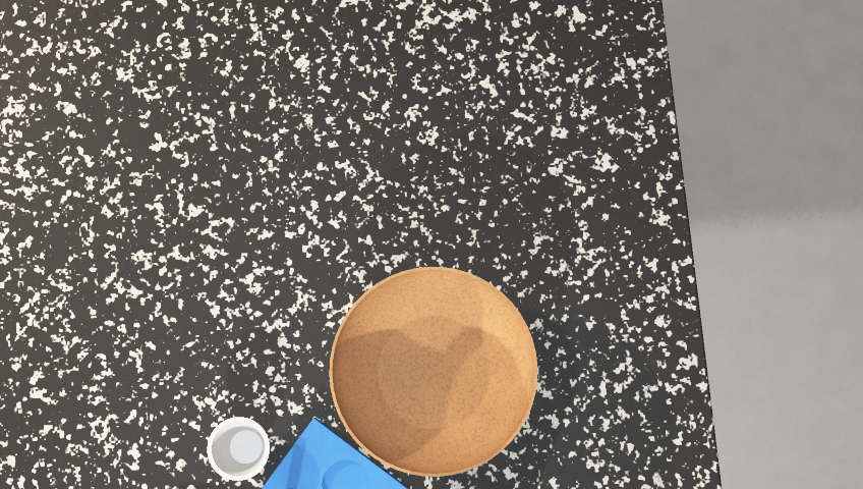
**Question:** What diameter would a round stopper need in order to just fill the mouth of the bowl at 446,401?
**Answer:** 17 centimeters.

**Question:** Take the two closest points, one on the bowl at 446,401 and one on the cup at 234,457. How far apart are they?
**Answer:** 7 centimeters.

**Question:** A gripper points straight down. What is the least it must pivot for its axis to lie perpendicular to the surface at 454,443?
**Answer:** 43 deg.

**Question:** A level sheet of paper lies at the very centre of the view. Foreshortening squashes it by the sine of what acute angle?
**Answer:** 81 deg.

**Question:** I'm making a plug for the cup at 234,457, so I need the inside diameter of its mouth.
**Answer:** 5 centimeters.

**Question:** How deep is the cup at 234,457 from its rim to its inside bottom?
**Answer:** 4 centimeters.

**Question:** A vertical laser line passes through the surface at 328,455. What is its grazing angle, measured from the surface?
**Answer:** 90 deg.

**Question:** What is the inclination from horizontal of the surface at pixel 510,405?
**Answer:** 51 deg.

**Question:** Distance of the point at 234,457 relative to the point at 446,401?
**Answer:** 20 centimeters.

